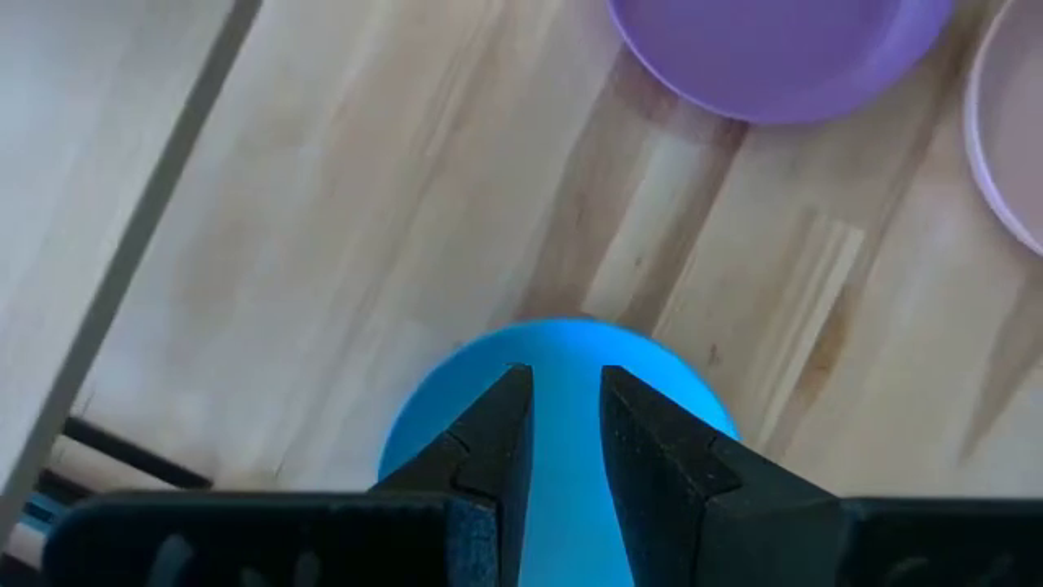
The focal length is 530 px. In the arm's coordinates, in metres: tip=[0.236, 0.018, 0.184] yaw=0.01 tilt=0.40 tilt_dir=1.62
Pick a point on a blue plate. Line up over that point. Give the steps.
Blue plate: pixel (574, 555)
Where the gripper would land: (552, 351)
Gap right in the picture ≈ 0.012 m
Gap up in the picture ≈ -0.120 m
Picture right, in the arm's axes = (cos(yaw), sin(yaw)) = (cos(0.01), sin(0.01)) = (1.000, 0.010)
Picture up, in the arm's axes = (-sin(yaw), cos(yaw)) = (-0.010, 1.000)
Move = gap right × picture right + gap up × picture up = 0.012 × (1.000, 0.010) + (-0.120) × (-0.010, 1.000) = (0.013, -0.120) m
Goal = tip + move = (0.236, 0.018) + (0.013, -0.120) = (0.249, -0.102) m
Length of the move = √(0.013² + (-0.120)²) = 0.121 m
Already lined up (within 0.02 m)? 0.121 ≥ 0.02, so no
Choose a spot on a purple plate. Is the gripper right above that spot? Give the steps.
Purple plate: pixel (776, 62)
Where the gripper would land: (552, 351)
Gap right in the picture ≈ 0.132 m
Gap up in the picture ≈ 0.165 m
Picture right, in the arm's axes = (cos(yaw), sin(yaw)) = (cos(0.01), sin(0.01)) = (1.000, 0.010)
Picture up, in the arm's axes = (-sin(yaw), cos(yaw)) = (-0.010, 1.000)
Move = gap right × picture right + gap up × picture up = 0.132 × (1.000, 0.010) + 0.165 × (-0.010, 1.000) = (0.130, 0.166) m
Goal = tip + move = (0.236, 0.018) + (0.130, 0.166) = (0.366, 0.184) m
Length of the move = √(0.130² + 0.166²) = 0.211 m
Lined up (within 0.02 m)? 0.211 ≥ 0.02, so no
